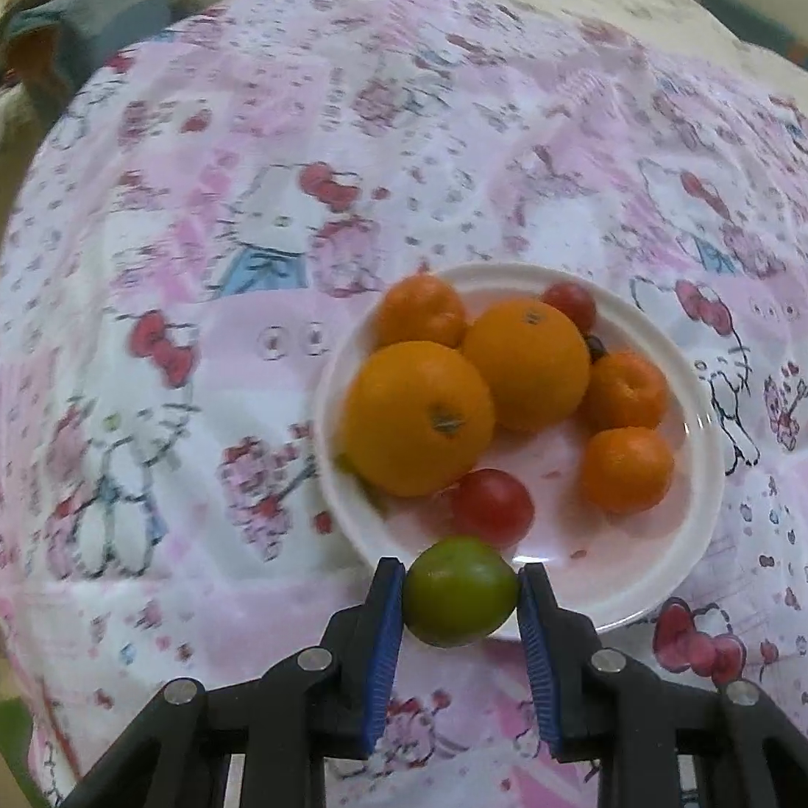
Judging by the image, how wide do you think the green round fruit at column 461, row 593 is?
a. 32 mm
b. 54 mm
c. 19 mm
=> a.
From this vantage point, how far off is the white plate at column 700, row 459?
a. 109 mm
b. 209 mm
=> b.
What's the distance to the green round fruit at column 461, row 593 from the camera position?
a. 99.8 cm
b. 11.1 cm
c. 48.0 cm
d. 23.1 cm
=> b.
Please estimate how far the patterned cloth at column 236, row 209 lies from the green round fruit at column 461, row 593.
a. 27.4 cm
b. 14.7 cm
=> a.
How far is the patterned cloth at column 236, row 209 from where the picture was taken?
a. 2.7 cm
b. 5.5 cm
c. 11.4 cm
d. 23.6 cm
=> d.
